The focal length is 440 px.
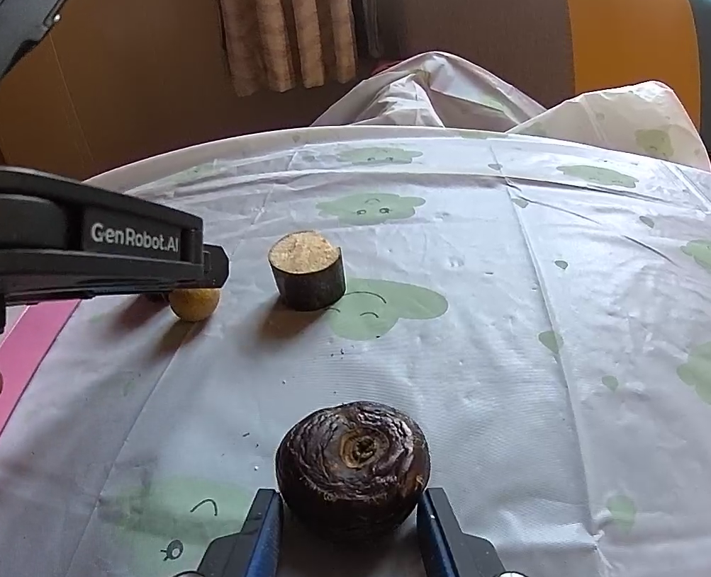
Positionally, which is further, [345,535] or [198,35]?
[198,35]

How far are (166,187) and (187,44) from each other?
0.996 metres

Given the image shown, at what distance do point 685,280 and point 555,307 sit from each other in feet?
0.326

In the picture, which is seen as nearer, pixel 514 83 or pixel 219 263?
pixel 219 263

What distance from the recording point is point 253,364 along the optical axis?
6.94 inches

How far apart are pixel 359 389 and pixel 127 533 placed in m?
0.099

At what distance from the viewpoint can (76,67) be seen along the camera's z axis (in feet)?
3.577

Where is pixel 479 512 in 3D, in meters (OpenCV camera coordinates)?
(0.038, 0.065, 0.113)

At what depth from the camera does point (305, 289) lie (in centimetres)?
19.4

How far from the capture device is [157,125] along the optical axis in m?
1.210

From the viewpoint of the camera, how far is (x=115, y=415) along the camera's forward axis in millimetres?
160

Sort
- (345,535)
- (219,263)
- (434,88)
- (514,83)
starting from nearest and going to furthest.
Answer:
(345,535)
(219,263)
(434,88)
(514,83)

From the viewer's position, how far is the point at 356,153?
363 mm

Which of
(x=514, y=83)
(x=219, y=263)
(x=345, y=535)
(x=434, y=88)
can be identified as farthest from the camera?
(x=514, y=83)

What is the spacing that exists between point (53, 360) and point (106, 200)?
0.563 feet

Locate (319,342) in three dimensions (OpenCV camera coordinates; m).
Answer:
(-0.015, 0.023, 0.183)

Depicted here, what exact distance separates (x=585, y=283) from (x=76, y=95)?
5.129 feet

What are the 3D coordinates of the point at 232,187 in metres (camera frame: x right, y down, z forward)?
(-0.097, -0.084, 0.335)

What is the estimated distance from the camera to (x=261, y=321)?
0.199m

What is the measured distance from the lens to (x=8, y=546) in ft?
0.347

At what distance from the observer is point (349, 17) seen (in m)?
0.869

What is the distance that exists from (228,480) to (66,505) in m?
0.070
